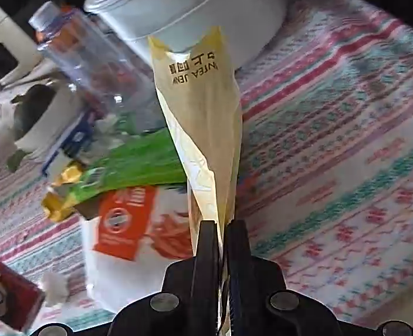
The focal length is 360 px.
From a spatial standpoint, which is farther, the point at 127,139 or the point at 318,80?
the point at 127,139

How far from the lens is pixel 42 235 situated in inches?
20.36

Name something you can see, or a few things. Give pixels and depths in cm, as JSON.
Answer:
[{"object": "pale yellow snack pouch", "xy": [203, 129], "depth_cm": 13.3}]

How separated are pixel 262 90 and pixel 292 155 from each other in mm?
111

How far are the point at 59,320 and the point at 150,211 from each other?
0.22 m

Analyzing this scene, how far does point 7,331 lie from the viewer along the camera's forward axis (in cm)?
43.6

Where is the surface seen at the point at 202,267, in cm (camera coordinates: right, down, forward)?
(-0.1, 2.8, 9.9)

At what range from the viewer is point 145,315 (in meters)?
0.08

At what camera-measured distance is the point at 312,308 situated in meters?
0.08

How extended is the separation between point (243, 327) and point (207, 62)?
9.9 cm

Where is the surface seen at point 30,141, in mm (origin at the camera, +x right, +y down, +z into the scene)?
(-311, -42, 585)

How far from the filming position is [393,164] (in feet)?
0.89

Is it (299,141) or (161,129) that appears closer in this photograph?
(299,141)

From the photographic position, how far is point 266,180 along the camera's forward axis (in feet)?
1.13

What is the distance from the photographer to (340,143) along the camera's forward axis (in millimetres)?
314

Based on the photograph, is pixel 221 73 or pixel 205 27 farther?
pixel 205 27

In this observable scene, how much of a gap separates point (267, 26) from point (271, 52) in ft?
0.11

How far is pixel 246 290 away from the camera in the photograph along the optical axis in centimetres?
8.7
